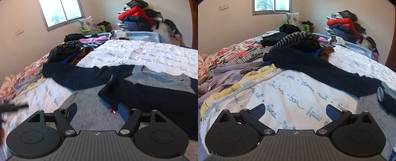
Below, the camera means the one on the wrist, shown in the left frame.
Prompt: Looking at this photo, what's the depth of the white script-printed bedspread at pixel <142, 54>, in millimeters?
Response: About 402 millimeters

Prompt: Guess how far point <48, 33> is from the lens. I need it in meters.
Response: About 1.641 meters

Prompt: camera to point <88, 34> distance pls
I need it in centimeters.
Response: About 198.9 centimeters

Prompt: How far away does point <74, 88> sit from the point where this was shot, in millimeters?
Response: About 315 millimeters

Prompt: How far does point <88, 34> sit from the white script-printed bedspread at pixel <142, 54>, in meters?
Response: About 1.908 meters

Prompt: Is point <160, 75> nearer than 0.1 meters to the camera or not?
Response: Nope

